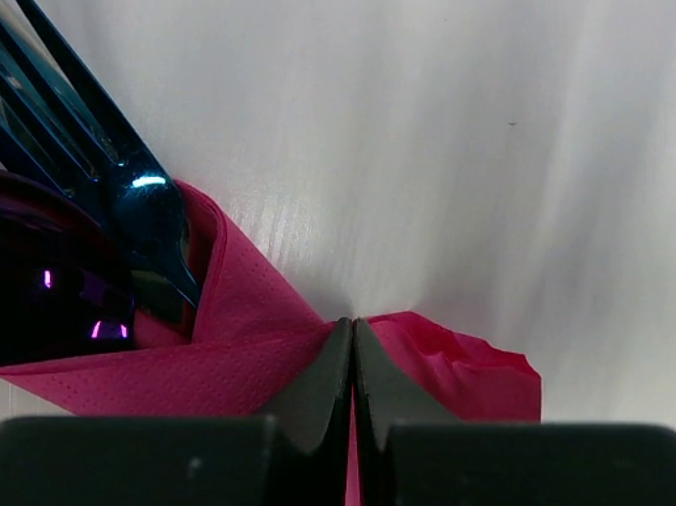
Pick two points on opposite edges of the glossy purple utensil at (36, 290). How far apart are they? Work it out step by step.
Physical size ≈ 3.2 cm
Edge pixels: (36, 184), (36, 359)
Size in the image = 359 - 184 = 175 px
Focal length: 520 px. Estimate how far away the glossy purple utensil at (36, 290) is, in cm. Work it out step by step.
Distance = focal length × physical size / size in the image = 520 × 3.2 / 175 = 9.5 cm
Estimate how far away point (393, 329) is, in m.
0.155
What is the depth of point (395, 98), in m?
0.141
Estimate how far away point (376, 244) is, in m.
0.150
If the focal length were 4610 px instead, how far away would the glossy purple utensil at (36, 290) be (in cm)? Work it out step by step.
Distance = focal length × physical size / size in the image = 4610 × 3.2 / 175 = 84.3 cm
